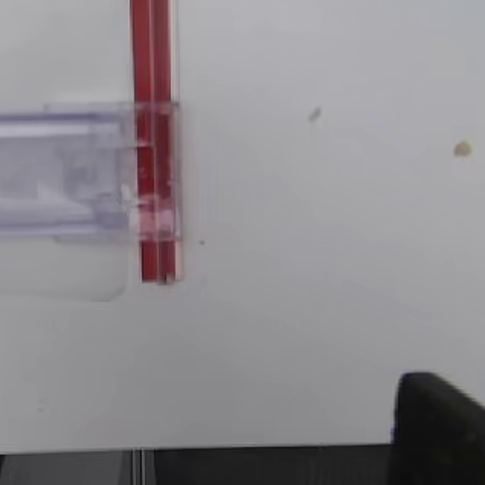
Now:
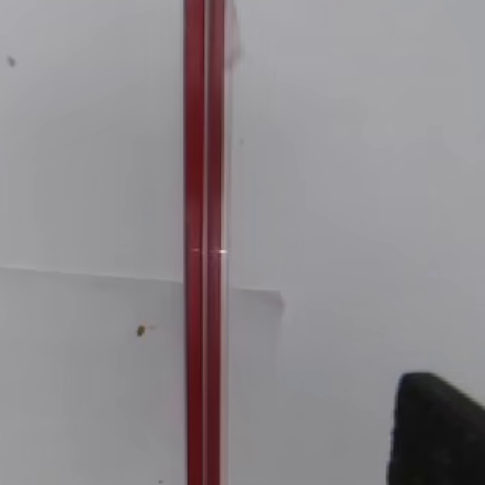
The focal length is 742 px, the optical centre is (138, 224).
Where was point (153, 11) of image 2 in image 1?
out of view
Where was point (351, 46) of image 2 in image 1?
out of view
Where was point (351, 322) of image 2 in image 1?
out of view
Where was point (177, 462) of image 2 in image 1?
out of view
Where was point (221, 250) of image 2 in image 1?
out of view
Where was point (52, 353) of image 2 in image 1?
out of view
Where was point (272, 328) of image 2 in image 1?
out of view
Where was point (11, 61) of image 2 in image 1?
out of view
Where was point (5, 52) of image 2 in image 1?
out of view
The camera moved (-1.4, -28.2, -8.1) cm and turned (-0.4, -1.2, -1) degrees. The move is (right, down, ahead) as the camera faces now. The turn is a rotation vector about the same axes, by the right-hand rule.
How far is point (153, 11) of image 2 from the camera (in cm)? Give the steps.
In image 1: out of view, so can't triangulate
Depth ≈ 19.1 cm
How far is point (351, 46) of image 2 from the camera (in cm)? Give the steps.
In image 1: out of view, so can't triangulate
Depth ≈ 19.3 cm
